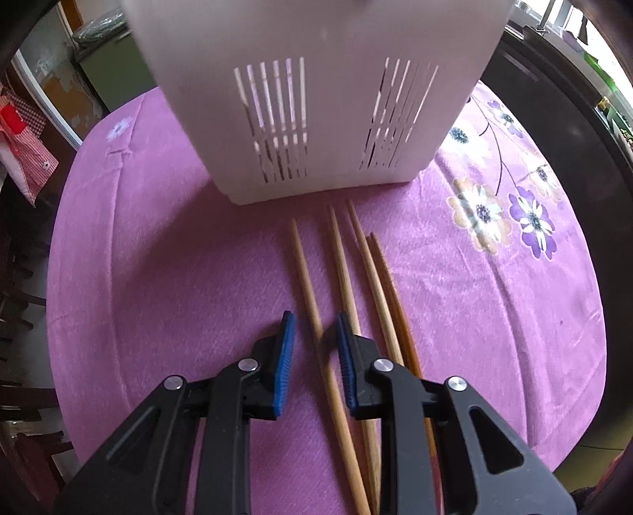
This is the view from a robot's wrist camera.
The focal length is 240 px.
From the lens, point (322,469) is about 101 mm away.
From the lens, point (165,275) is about 136 mm away.
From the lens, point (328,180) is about 140 mm away.
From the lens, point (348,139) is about 106 mm away.
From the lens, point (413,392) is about 63 mm away.
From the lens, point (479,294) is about 133 mm away.
